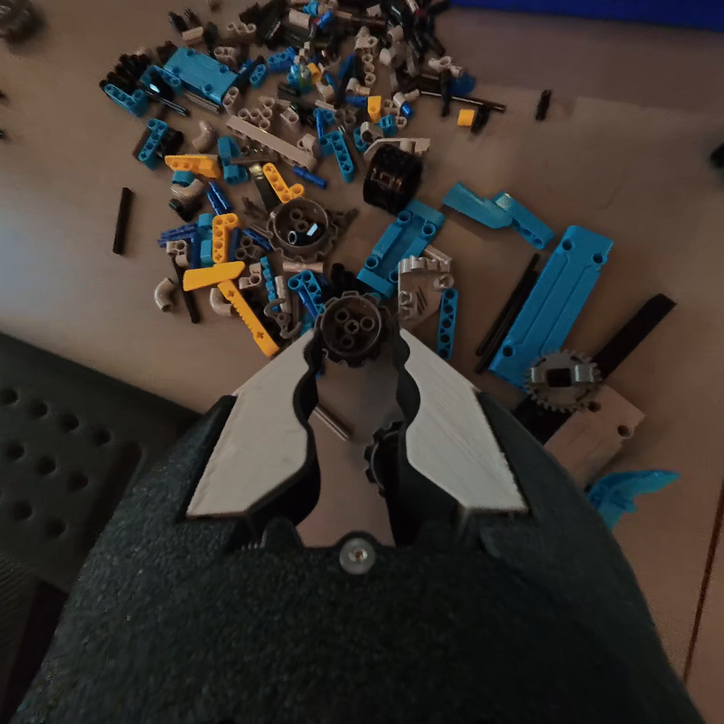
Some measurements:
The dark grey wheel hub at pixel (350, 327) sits 14 cm from the camera.
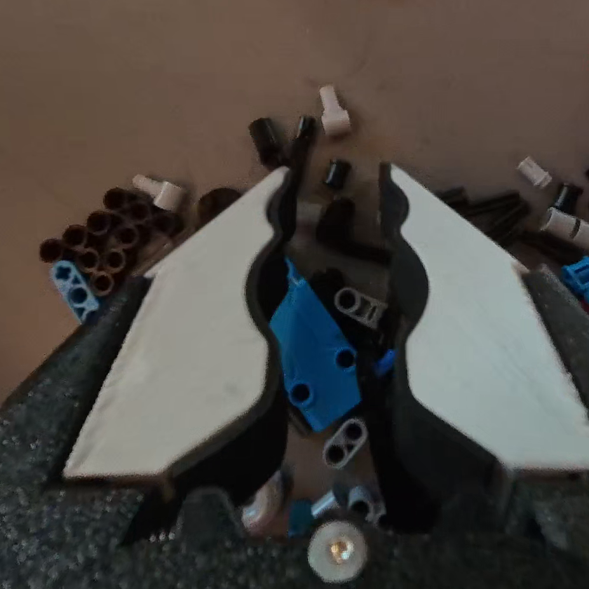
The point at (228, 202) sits 16 cm from the camera.
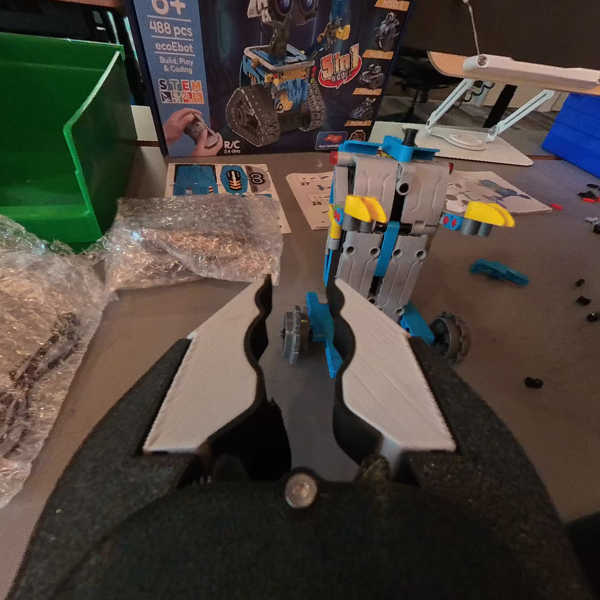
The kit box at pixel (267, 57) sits 35 cm from the camera.
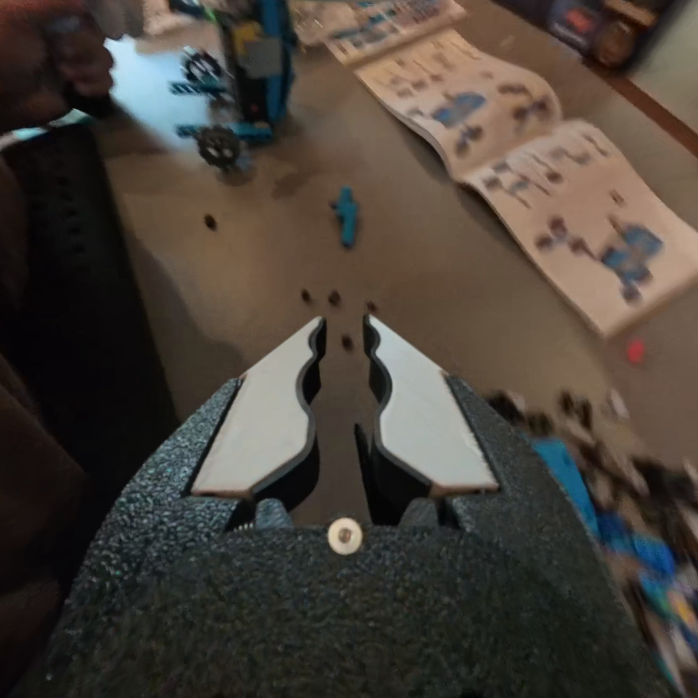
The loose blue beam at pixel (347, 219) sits 25 cm from the camera.
